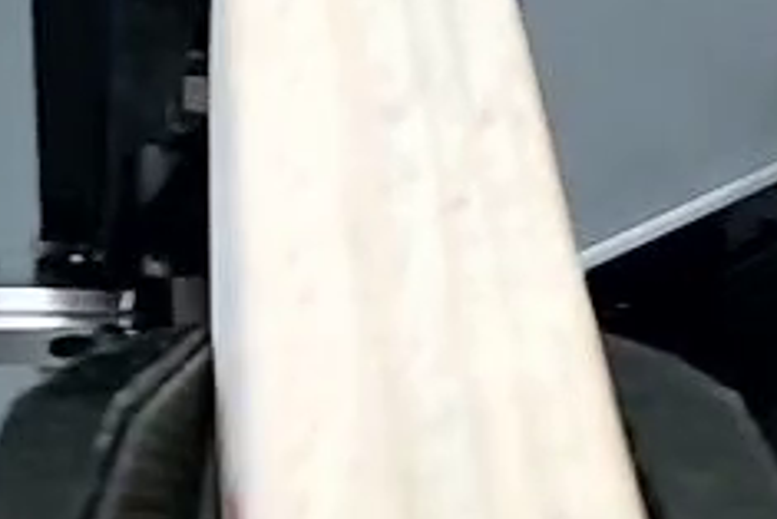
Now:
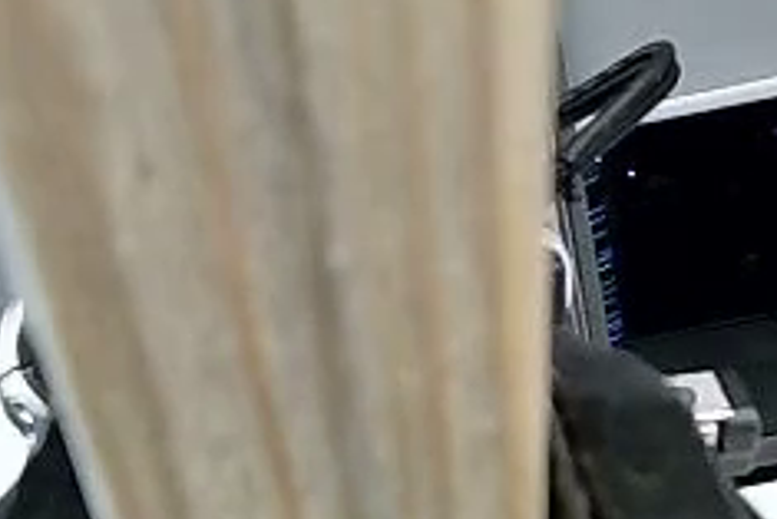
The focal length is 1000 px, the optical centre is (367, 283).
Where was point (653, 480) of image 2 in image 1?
on the gripper
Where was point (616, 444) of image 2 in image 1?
on the gripper
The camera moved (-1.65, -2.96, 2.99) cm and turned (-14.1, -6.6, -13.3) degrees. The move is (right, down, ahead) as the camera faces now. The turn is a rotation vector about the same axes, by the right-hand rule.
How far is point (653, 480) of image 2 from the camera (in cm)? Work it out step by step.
Match in image 1: it moves with the camera, so can't triangulate
Depth ~ 6.4 cm
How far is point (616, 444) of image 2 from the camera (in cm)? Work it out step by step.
Match in image 1: it moves with the camera, so can't triangulate
Depth ~ 6.7 cm
